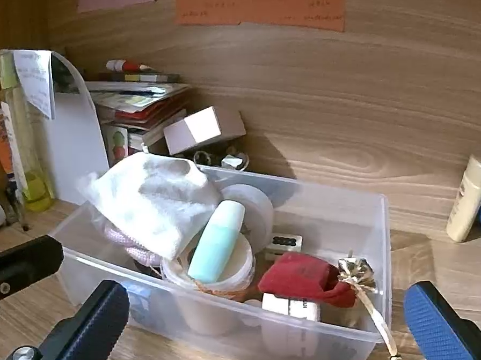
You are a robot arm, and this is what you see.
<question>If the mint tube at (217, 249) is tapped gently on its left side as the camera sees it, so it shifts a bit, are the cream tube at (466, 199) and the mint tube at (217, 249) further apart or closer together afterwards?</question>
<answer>closer together</answer>
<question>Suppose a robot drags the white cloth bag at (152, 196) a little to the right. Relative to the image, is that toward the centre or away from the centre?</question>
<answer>toward the centre</answer>
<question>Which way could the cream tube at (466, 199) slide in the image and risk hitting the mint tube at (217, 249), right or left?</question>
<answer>left</answer>
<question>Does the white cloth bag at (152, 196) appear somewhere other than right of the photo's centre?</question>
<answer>yes</answer>
